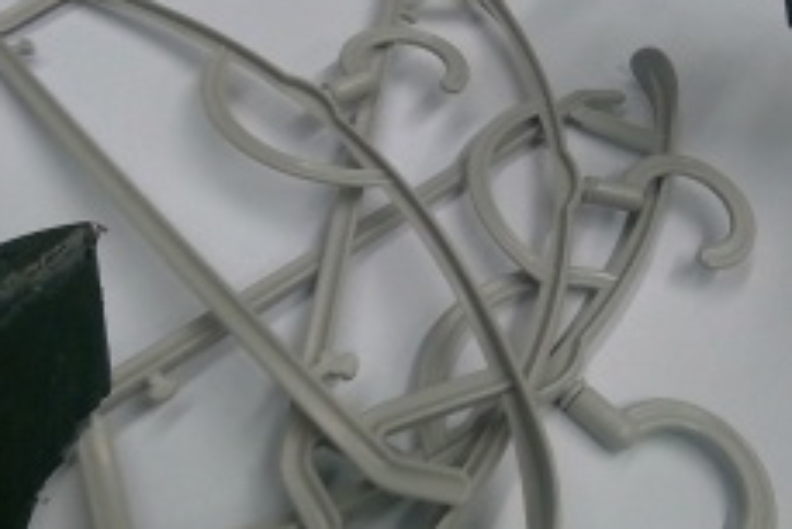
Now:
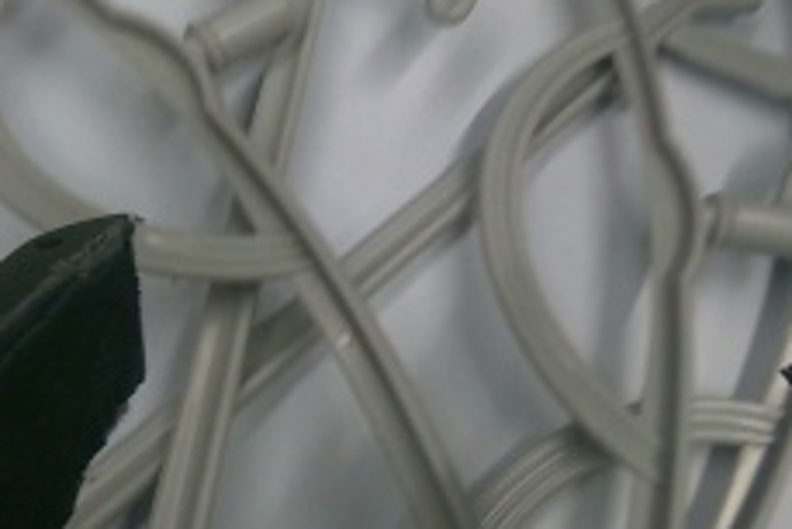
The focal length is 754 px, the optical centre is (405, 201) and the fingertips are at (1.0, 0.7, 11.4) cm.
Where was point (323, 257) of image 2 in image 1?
[401, 180]
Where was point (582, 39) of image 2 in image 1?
[523, 107]
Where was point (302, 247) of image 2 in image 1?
[389, 175]
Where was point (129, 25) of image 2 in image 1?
[292, 82]
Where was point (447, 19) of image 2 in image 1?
[452, 90]
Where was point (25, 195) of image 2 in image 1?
[248, 152]
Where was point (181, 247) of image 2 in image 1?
[323, 170]
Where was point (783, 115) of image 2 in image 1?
[635, 156]
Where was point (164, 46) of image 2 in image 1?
[312, 92]
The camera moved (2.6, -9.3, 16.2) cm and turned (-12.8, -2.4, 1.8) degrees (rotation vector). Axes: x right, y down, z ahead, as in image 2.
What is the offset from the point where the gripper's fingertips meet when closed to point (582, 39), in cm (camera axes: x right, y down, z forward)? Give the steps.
Match in image 1: (523, 107)
Lens distortion: small
With the camera's turn undone = (523, 107) rotated by (12.8, 2.4, -1.8) degrees = (557, -78)
Shift in y = -78 − 39 = -117 px
Pixels from centre = -78 − 201 = -279 px
Depth = (focal length × move down − pixels from centre × move ahead) ÷ shift = (754 × (-9.3) − (-279) × 16.2) ÷ (-117) = (-7012.2 − (-4519.8)) ÷ (-117) = -2492.4 ÷ (-117) = 21.3 cm
Right of the camera = (x − centre x) × depth ÷ focal length = (582 − 405) × 21.3 ÷ 754 = 5.0 cm
Down from the camera = (y − centre y) × depth ÷ focal length = (39 − 201) × 21.3 ÷ 754 = -4.6 cm
Offset = (right, down, depth) − fingertips = (5.0, -4.6, 21.3) − (1.0, 0.7, 11.4) = (4.0, -5.3, 9.9) cm
Between the fingers? no
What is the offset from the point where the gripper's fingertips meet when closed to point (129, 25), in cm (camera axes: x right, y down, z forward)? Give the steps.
Match in image 1: (292, 82)
Lens distortion: small
With the camera's turn undone = (292, 82) rotated by (12.8, 2.4, -1.8) degrees = (312, -95)
Shift in x = 312 − 129 = 183 px
Pixels from centre = 312 − 405 = -93 px
Depth = (focal length × move right − pixels from centre × move ahead) ÷ shift = (754 × 2.6 − (-93) × 16.2) ÷ 183 = (1960.4 − (-1506.6)) ÷ 183 = 3467 ÷ 183 = 18.9 cm
Right of the camera = (x − centre x) × depth ÷ focal length = (129 − 405) × 18.9 ÷ 754 = -6.9 cm
Down from the camera = (y − centre y) × depth ÷ focal length = (25 − 201) × 18.9 ÷ 754 = -4.4 cm
Offset = (right, down, depth) − fingertips = (-6.9, -4.4, 18.9) − (1.0, 0.7, 11.4) = (-7.9, -5.1, 7.5) cm
Between the fingers? no
